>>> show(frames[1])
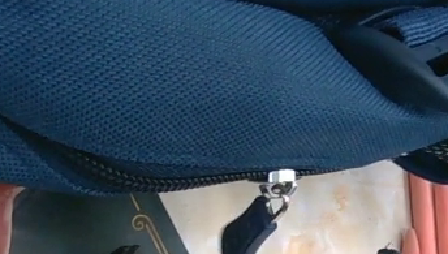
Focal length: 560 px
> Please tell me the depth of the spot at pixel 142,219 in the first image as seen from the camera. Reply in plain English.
It's 7.6 inches away.
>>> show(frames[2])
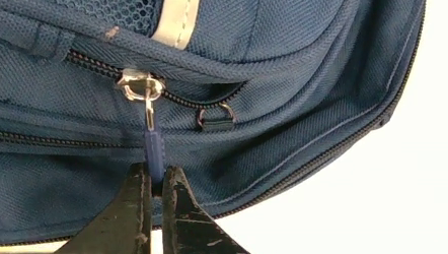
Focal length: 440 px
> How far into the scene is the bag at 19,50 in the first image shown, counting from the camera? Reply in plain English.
Roughly 3.7 inches from the viewpoint.
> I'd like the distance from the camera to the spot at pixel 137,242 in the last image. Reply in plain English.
Around 3.3 inches.
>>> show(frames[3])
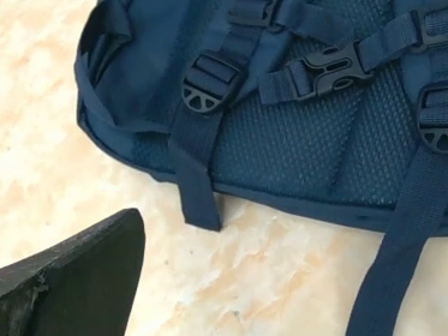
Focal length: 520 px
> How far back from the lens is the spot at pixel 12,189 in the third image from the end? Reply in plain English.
6.9 inches or so.
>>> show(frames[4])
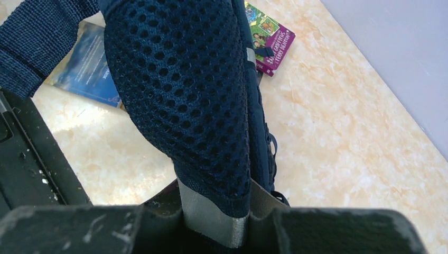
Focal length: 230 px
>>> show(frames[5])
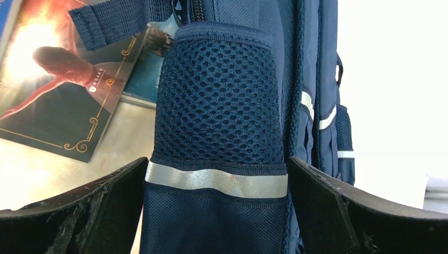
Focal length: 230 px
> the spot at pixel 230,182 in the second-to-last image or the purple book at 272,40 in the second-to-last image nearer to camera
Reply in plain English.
The spot at pixel 230,182 in the second-to-last image sits closer.
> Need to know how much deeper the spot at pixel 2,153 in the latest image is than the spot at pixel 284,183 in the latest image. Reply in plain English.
The gap is 3.0 inches.
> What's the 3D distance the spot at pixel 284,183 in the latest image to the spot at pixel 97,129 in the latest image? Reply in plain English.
Close to 6.7 inches.
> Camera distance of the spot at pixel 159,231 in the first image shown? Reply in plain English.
I'd say 7.7 inches.
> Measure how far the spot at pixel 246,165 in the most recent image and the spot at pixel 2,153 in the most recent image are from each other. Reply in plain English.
Just about 8.5 inches.
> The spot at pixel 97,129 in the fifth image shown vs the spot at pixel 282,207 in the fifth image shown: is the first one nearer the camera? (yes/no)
No.
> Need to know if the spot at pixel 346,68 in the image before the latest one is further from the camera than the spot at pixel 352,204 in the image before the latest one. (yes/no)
Yes.
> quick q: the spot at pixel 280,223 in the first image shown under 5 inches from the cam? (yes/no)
No.
